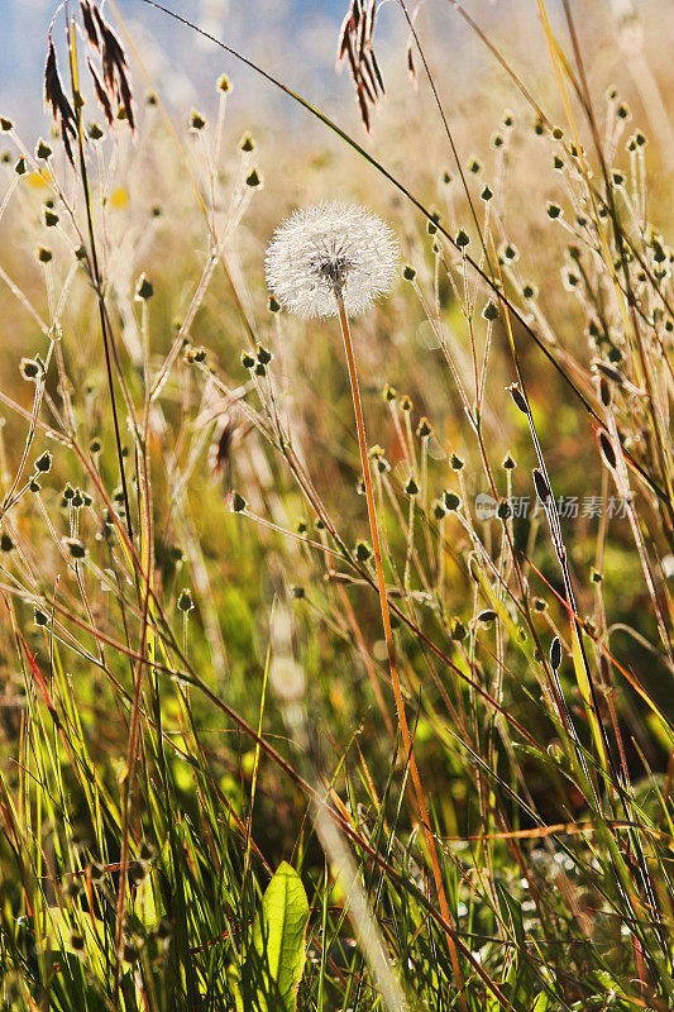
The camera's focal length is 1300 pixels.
breadth of the white dandelion puff: 47 millimetres
the white dandelion puff at (331, 259) distance from the plant stem at (391, 643): 133 millimetres
physical length of the plant stem at (391, 643): 229 millimetres
